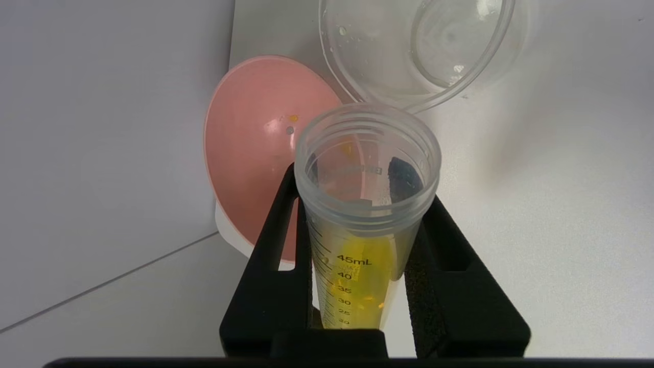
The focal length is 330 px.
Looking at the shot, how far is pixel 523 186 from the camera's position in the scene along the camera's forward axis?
0.221m

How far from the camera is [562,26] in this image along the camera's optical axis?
189mm

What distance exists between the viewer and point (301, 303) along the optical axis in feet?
0.233

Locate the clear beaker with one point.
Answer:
[419,50]

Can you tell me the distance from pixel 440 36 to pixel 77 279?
365mm

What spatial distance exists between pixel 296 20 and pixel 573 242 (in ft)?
0.882

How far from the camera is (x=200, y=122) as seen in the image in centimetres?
34.2

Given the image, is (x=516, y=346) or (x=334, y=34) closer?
(x=516, y=346)

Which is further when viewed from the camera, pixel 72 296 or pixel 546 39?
pixel 72 296

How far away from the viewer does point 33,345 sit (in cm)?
28.9

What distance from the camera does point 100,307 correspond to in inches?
13.04

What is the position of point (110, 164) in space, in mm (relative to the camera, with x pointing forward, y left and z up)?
(280, 183, 14)

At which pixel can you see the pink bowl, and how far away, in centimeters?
(251, 154), 29.7 centimeters

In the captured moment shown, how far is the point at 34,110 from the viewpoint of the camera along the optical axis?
22.2 centimetres

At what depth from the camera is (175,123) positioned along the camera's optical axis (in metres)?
0.317

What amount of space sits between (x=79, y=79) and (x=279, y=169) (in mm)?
166

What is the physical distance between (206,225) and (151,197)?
9.8 cm

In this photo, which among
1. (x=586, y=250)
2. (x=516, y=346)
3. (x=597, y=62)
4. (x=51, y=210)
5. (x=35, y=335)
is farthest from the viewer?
(x=35, y=335)

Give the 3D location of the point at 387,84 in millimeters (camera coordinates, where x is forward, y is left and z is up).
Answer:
(253, -49, 75)
